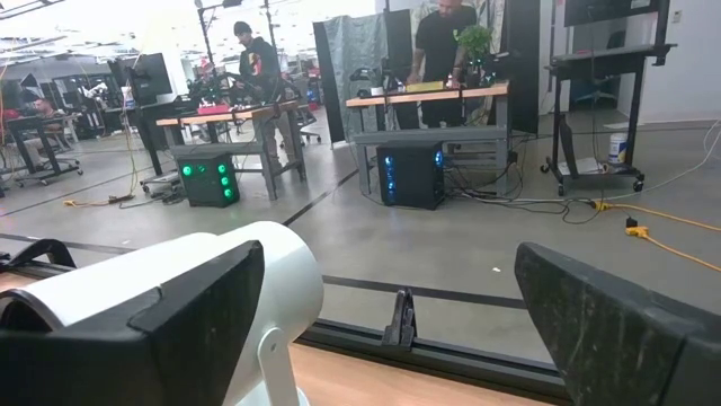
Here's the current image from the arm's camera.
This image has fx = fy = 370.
(1) Estimate the camera's range to point column 195, row 134.
[A] 356 centimetres [B] 115 centimetres [C] 202 centimetres [D] 626 centimetres
Solution: A
(2) Estimate the camera's range to point column 658, row 51.
[A] 155 centimetres [B] 228 centimetres
Solution: B
(3) Estimate the camera's range to point column 281, row 123.
[A] 720 centimetres [B] 347 centimetres [C] 500 centimetres
Solution: B
(4) Estimate the camera's range to point column 599, row 321.
[A] 17 centimetres [B] 35 centimetres [C] 4 centimetres [D] 8 centimetres
Solution: D
(5) Estimate the camera's range to point column 225, row 165.
[A] 323 centimetres [B] 683 centimetres
Solution: A
